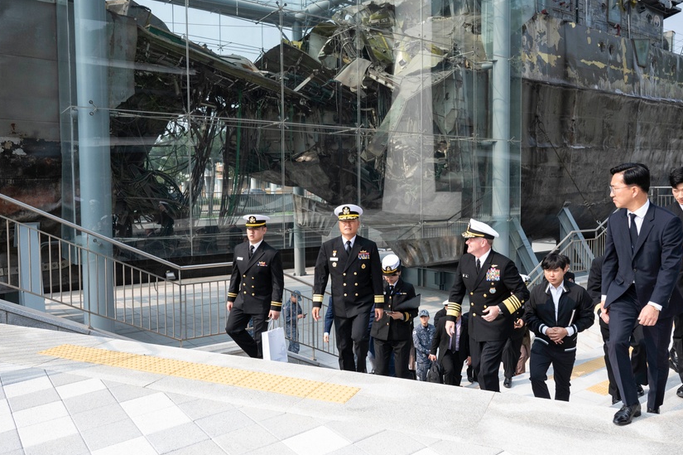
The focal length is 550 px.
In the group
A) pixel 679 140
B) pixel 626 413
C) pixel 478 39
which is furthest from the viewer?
pixel 679 140

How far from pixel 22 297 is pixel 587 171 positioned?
16.3 meters

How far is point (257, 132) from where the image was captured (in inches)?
434

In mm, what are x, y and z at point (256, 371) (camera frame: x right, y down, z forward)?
(-682, 1155, 4477)

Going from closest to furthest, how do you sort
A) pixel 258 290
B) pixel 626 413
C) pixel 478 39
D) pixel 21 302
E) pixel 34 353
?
pixel 626 413, pixel 34 353, pixel 258 290, pixel 21 302, pixel 478 39

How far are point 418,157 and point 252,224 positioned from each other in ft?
26.0

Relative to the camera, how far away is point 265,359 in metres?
5.03

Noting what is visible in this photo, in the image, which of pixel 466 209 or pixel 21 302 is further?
pixel 466 209

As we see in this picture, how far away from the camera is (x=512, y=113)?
15.0m

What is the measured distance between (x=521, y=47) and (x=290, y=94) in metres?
7.33

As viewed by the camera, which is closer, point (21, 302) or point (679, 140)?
point (21, 302)

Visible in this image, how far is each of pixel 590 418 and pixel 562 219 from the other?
51.6ft

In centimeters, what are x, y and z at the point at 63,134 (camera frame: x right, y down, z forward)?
(-506, -169, 1021)

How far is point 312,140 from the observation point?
1171 cm

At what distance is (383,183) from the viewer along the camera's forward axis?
42.6 feet

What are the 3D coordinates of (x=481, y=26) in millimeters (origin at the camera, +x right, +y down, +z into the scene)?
(3734, -5348, 14521)

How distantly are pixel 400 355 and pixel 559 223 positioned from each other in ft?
46.9

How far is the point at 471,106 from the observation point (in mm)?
14396

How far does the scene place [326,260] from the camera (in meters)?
5.76

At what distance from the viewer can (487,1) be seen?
571 inches

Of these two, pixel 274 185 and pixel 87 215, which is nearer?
pixel 87 215

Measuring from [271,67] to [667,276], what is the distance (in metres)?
9.41

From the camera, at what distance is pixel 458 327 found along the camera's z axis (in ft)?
20.1
